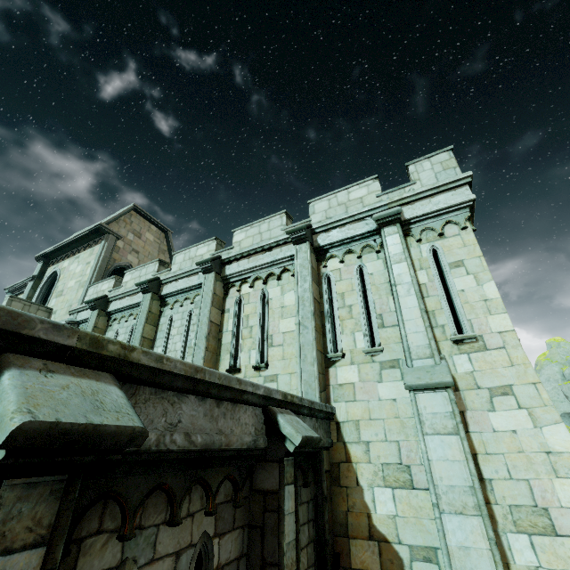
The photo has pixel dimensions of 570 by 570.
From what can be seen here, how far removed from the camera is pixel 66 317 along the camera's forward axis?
14.6 meters

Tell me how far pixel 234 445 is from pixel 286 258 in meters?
6.51

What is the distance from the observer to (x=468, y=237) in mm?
7078

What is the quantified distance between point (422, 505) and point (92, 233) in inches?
758

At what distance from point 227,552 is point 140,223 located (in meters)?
19.7

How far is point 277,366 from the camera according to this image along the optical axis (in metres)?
8.00

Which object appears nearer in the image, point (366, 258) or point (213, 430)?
point (213, 430)

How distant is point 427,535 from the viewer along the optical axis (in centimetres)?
495

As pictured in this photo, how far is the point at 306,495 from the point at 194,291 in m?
7.78

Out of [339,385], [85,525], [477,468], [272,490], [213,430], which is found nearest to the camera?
[85,525]

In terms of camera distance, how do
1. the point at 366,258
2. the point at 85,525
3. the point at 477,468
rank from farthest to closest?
the point at 366,258 → the point at 477,468 → the point at 85,525

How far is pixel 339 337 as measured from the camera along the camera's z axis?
24.5 feet

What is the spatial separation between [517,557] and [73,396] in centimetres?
654

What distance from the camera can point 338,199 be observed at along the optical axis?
30.7 ft

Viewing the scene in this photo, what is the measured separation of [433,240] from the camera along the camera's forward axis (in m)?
7.46

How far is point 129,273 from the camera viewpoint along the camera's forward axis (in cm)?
1353

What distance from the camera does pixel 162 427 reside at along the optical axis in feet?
9.01

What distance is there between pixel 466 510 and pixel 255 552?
134 inches

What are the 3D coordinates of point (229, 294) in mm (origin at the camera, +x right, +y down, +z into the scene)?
(-1981, 333, 10141)

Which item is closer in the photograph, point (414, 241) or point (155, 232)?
point (414, 241)

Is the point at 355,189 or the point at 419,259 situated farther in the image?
the point at 355,189

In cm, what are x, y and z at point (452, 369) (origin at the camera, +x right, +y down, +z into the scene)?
(354, 177, 601)

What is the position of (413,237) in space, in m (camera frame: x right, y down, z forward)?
(3.50, -1.30, 7.75)
